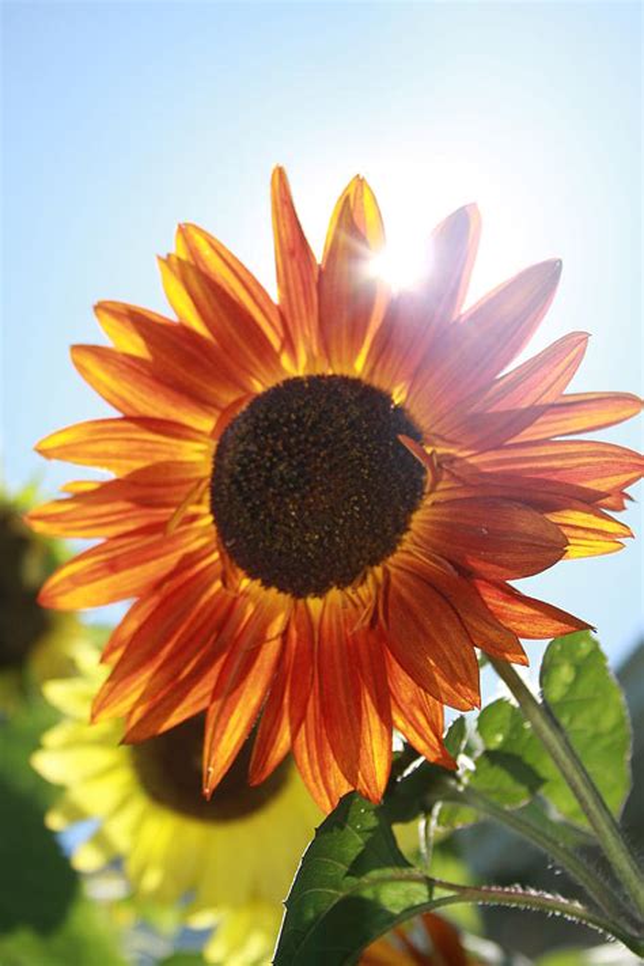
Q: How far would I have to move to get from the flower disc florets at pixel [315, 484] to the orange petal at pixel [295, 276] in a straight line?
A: 59 mm
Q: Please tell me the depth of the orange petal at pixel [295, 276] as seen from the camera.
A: 509 mm
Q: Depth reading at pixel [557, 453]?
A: 471 mm
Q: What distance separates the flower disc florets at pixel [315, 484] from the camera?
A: 512 mm
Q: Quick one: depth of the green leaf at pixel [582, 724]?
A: 543 mm
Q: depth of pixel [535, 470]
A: 474 mm
